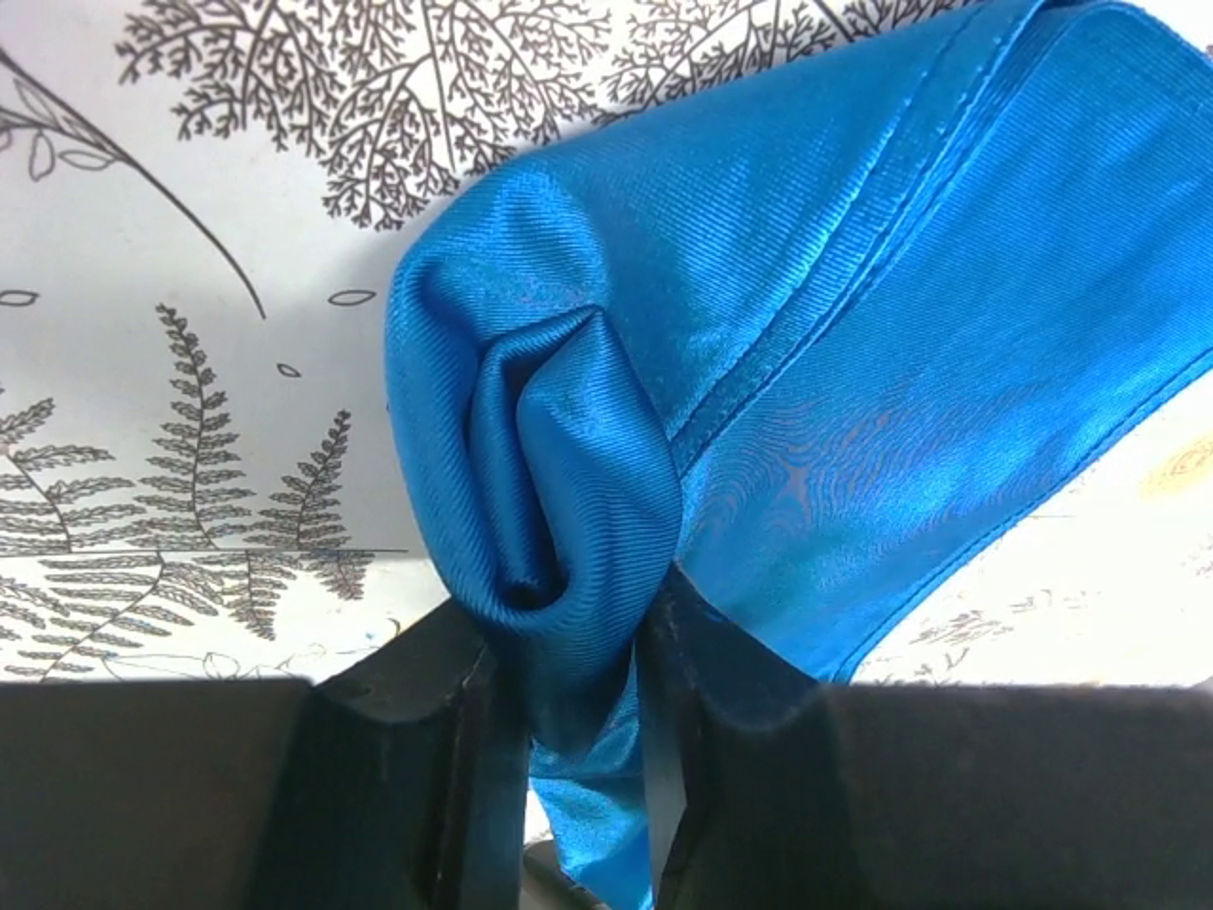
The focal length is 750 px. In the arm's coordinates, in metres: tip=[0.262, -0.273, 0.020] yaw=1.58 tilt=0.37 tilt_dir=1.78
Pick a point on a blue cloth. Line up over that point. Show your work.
Blue cloth: at (781, 332)
Spot straight below the gripper: (579, 540)
Gap right in the picture: about 0.030 m
Gap up in the picture: about 0.051 m
Picture right, in the arm's axes = (cos(yaw), sin(yaw)) = (cos(1.58), sin(1.58)) = (-0.009, 1.000)
Picture up, in the arm's axes = (-sin(yaw), cos(yaw)) = (-1.000, -0.009)
Move = gap right * picture right + gap up * picture up = 0.030 * (-0.009, 1.000) + 0.051 * (-1.000, -0.009) = (-0.051, 0.030) m
Target = tip + move = (0.262, -0.273) + (-0.051, 0.030) = (0.211, -0.243) m
Distance to move = sqrt((-0.051)^2 + 0.030^2) = 0.059 m
Lined up to begin with (within 0.02 m)? 0.059 >= 0.02, so no
